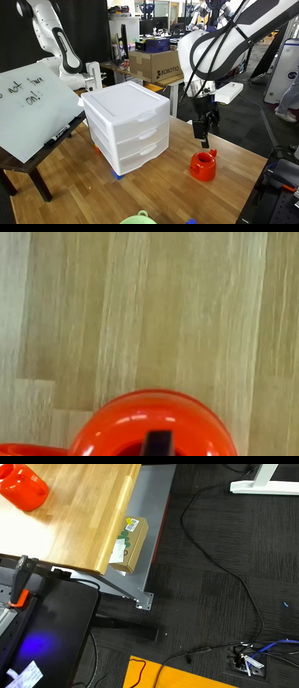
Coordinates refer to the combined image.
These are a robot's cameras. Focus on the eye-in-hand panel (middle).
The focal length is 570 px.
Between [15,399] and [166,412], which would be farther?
[15,399]

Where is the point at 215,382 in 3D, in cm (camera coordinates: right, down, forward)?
(4.7, 2.7, 39.6)

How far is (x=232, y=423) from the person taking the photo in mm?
393

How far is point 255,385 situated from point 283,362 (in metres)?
0.026

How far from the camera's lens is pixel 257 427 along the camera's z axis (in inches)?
15.39

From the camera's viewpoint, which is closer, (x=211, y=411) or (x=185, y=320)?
(x=211, y=411)

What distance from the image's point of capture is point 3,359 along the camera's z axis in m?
0.409

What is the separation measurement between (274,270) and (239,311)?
3.9cm

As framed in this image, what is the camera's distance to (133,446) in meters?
0.321

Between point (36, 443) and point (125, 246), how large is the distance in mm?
151

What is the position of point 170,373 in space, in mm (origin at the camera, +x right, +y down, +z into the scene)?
(15, 21, 399)

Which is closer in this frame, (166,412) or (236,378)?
(166,412)

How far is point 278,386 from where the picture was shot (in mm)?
392

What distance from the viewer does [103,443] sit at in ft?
1.041

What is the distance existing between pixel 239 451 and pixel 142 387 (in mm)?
82

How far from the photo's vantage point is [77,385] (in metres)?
0.403

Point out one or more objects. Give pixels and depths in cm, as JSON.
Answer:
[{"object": "orange tea pot", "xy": [151, 410], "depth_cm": 32.0}]

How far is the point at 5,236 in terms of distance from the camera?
0.415m
